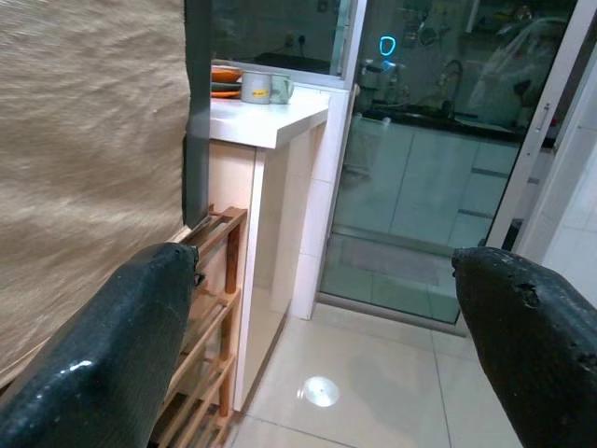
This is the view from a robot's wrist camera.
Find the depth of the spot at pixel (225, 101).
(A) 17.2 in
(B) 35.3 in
(B)
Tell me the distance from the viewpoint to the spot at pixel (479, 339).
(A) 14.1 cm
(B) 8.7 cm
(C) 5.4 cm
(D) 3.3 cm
(B)
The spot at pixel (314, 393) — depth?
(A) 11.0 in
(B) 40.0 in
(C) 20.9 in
(B)
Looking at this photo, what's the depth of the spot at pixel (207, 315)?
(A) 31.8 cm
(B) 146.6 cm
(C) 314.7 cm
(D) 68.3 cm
(D)
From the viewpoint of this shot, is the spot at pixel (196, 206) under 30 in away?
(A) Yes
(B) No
(A)
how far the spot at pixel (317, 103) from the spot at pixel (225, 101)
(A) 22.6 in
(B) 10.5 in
(B)
